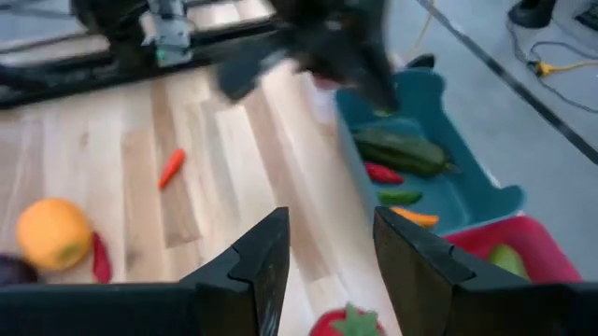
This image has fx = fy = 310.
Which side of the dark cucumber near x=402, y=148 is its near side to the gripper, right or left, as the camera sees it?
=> left
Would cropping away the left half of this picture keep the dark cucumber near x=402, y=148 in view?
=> yes
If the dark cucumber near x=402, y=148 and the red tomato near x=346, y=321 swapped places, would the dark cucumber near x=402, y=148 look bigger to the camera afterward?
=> yes
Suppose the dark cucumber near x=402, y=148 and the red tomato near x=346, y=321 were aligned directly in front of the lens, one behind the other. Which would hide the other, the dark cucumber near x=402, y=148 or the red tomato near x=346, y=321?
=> the red tomato
